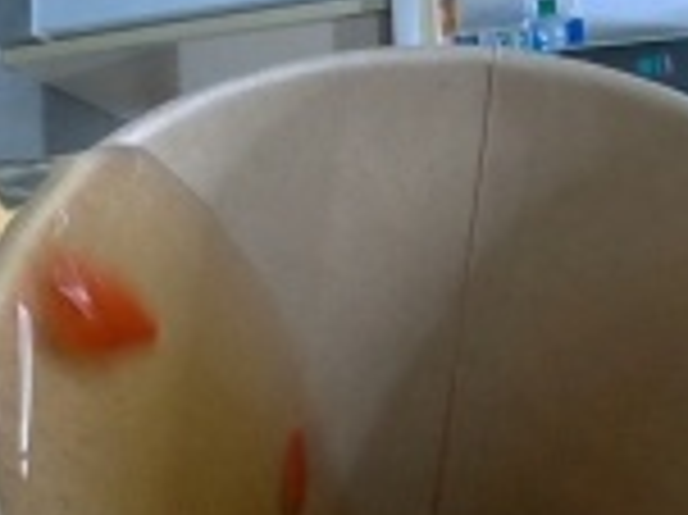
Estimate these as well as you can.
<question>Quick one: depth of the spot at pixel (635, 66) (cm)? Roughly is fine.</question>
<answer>about 178 centimeters</answer>
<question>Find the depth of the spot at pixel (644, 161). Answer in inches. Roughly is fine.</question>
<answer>about 4 inches</answer>
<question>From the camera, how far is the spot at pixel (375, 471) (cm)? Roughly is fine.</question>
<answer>about 13 centimeters</answer>
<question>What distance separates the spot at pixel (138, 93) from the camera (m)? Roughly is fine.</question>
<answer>about 1.84 meters</answer>
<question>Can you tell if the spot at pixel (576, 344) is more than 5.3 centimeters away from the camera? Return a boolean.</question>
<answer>true</answer>
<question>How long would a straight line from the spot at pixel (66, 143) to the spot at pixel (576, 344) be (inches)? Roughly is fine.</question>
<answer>about 71 inches</answer>
